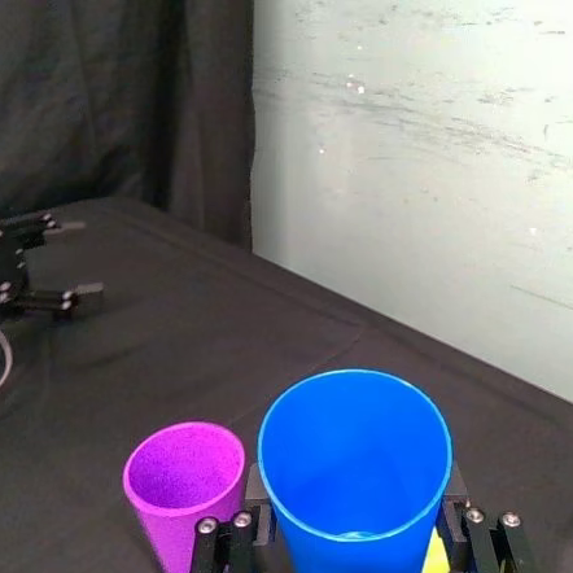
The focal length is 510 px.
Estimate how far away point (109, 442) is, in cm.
39.9
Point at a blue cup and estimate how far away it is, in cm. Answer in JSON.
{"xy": [354, 473], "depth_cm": 19.8}
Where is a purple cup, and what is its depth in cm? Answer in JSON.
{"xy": [183, 493], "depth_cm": 32.4}
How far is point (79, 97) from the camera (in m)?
0.747
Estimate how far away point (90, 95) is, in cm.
75.3
